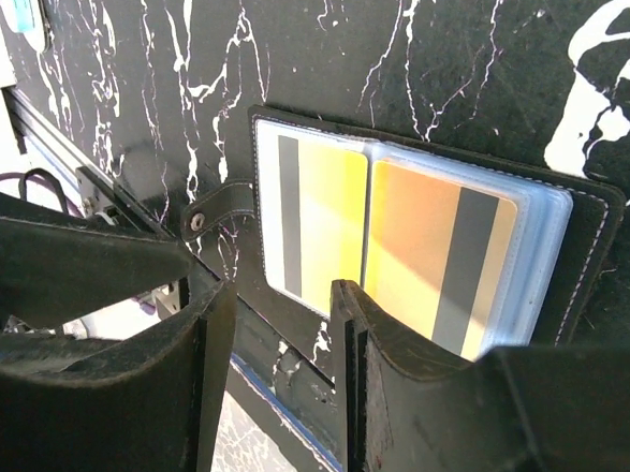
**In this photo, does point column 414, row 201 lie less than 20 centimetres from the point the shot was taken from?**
yes

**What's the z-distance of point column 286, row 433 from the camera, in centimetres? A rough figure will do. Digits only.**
32

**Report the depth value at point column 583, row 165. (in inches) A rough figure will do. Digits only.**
5

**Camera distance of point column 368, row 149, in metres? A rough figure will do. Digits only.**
0.16

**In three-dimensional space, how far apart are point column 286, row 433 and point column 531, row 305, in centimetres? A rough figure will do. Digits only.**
24

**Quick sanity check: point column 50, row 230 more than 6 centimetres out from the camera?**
yes

